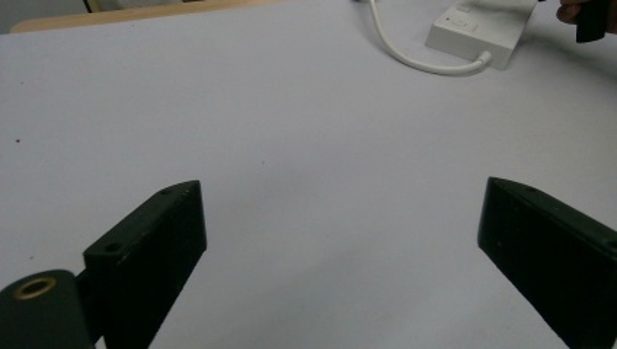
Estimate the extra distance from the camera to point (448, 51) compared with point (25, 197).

Just about 15.8cm.

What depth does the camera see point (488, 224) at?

It's about 9.2cm away.

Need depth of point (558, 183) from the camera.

Roughly 22.0cm.

